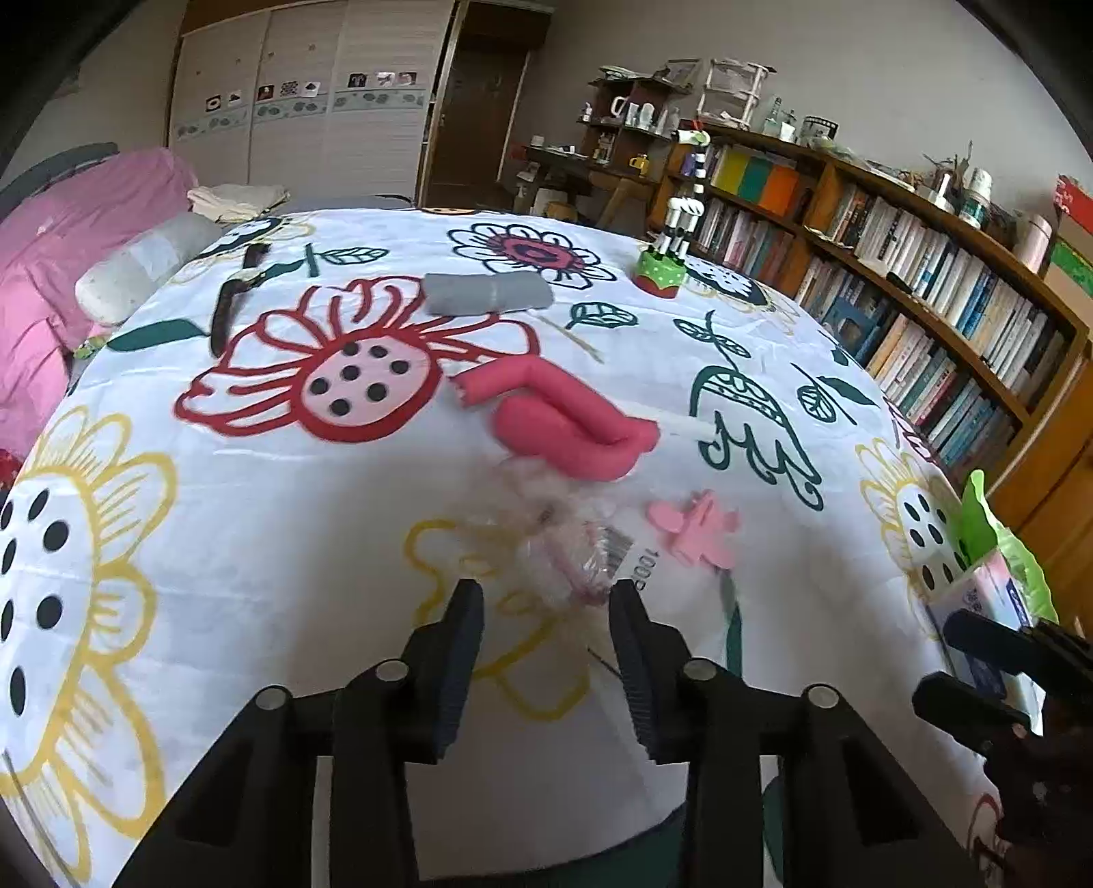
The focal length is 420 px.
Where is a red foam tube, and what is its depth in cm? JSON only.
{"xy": [568, 424], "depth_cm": 17.1}
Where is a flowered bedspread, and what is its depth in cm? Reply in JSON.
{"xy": [274, 520], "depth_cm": 12.9}
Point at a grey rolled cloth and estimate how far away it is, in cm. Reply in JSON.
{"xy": [489, 292], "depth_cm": 23.6}
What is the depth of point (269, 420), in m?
0.156
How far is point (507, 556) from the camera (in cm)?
14.4
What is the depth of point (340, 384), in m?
0.179
